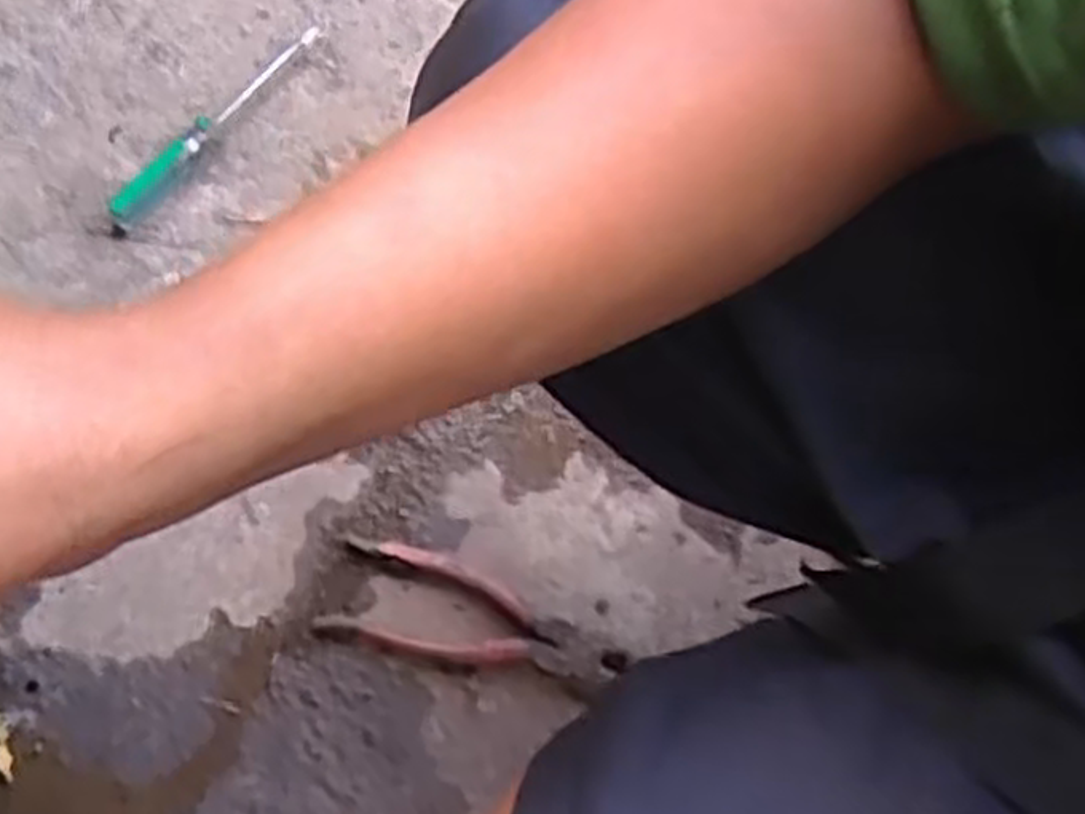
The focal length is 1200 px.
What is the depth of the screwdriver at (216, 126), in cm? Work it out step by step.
Edges: (107, 227), (319, 28)
Physical size across the view ~ 19.0 cm
Apparent size = sqrt((319 - 107)**2 + (227 - 28)**2) = 291 px
Depth = focal length * physical size / apparent size = 1200 * 19.0 / 291 = 78.4 cm
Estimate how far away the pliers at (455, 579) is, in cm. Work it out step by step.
Edges: (314, 623), (625, 660)
Physical size across the view ~ 18.0 cm
Apparent size = sqrt((625 - 314)**2 + (660 - 623)**2) = 313 px
Depth = focal length * physical size / apparent size = 1200 * 18.0 / 313 = 69.0 cm
